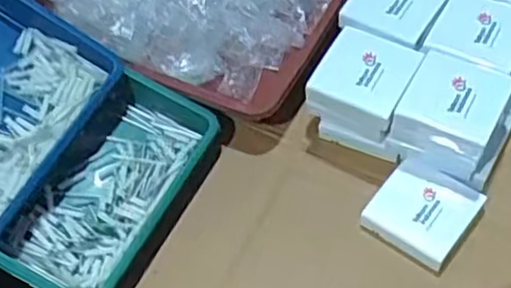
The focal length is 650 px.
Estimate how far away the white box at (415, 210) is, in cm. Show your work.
Edge pixels: (382, 184), (464, 237)
Real span ≈ 9.2 cm
Span in the image = √((464 - 382)² + (237 - 184)²) = 98 px
Depth = focal length · real span / span in the image = 650 · 9.2 / 98 = 61.0 cm
